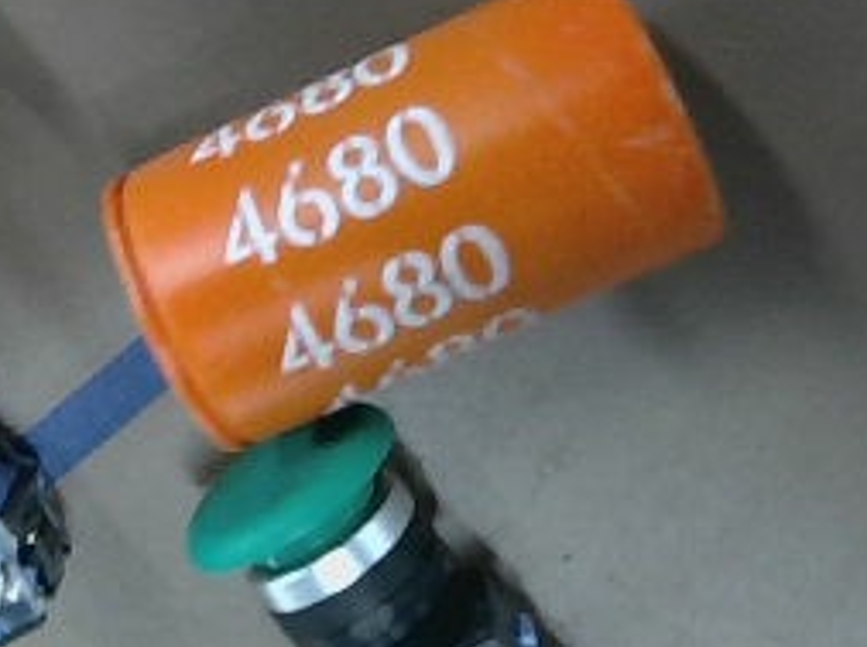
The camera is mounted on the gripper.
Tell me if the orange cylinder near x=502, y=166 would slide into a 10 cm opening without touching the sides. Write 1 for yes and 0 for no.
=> 1
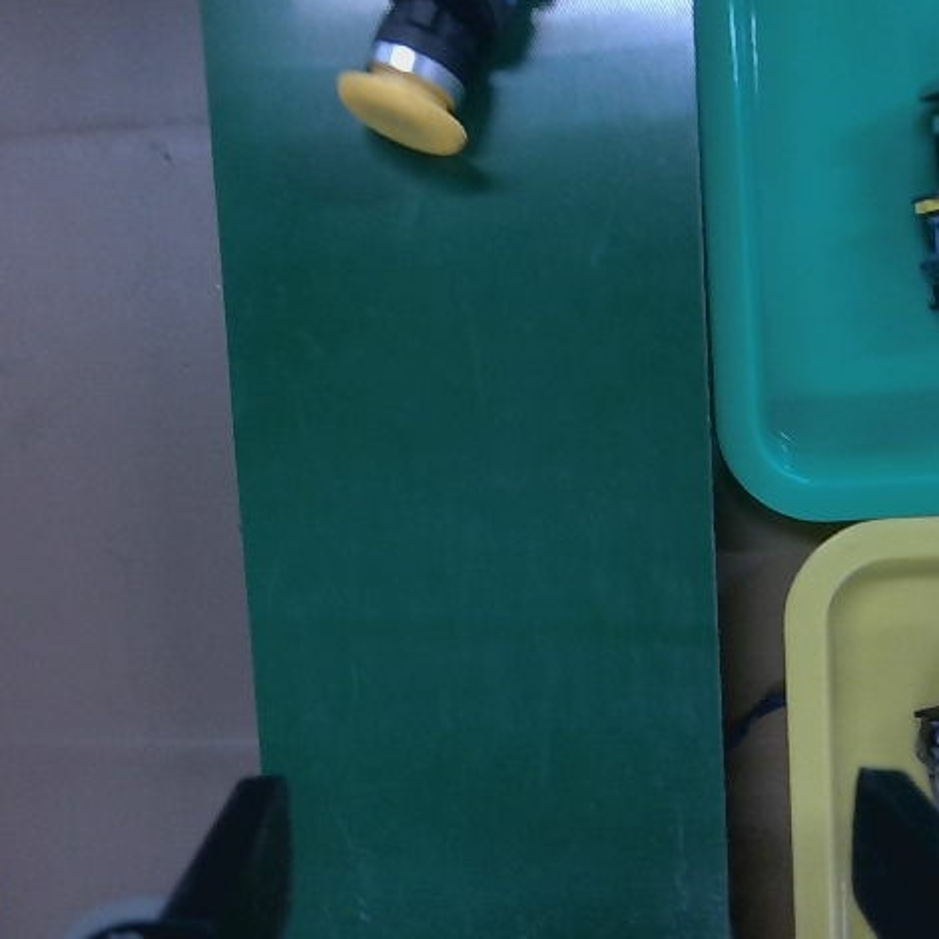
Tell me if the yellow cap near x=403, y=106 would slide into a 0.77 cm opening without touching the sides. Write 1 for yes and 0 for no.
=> 0
